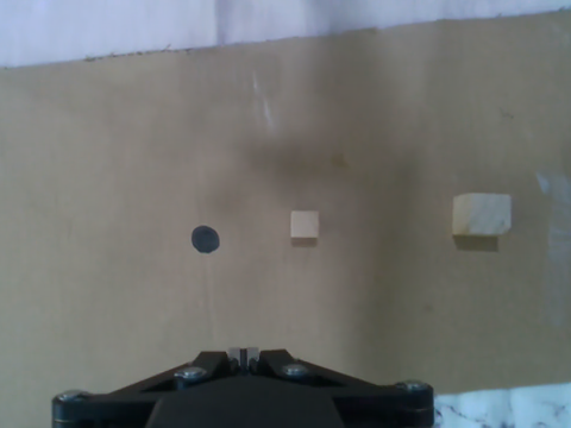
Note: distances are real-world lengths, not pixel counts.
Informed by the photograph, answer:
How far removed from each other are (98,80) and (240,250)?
17.8 centimetres

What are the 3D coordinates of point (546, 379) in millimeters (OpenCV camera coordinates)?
(199, 127, 427)

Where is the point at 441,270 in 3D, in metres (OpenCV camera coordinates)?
(0.121, 0.044, 0.427)

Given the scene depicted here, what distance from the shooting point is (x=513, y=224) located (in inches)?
17.06

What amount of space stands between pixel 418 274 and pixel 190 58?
249 millimetres

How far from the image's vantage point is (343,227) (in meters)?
0.43

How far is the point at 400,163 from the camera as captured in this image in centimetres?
43.2

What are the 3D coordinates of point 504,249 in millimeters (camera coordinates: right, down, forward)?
(170, 27, 431)

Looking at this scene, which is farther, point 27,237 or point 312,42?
point 312,42

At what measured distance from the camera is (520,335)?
427 mm

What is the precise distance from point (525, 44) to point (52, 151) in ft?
1.27

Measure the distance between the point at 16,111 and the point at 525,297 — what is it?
42.5 centimetres

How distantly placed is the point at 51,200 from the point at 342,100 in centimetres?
24.3

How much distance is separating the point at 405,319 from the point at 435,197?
0.321ft

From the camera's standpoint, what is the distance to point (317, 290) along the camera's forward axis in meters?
0.42

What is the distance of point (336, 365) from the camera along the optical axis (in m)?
0.41

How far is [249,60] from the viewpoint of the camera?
433mm

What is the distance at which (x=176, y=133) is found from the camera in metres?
0.42

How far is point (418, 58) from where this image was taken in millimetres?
441
